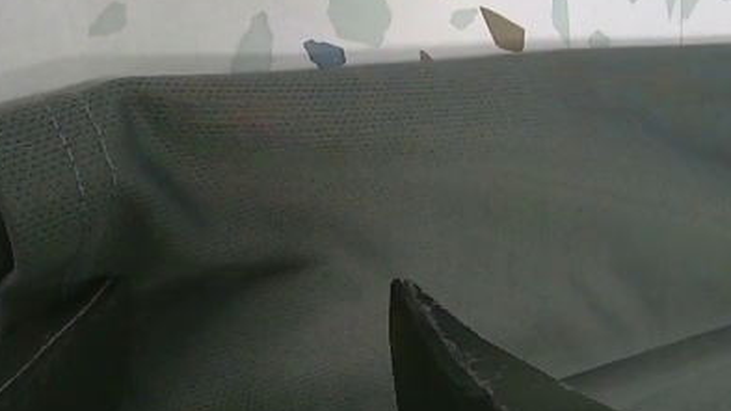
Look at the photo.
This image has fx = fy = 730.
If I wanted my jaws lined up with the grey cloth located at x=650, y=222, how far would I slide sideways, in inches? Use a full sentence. The TCP must translate sideways to align with the grey cloth, by 4.8in right.
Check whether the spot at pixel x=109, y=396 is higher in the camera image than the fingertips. No.
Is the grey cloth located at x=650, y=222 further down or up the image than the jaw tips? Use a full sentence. In the image, the grey cloth located at x=650, y=222 appears further up.
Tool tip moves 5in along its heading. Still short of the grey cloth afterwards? no
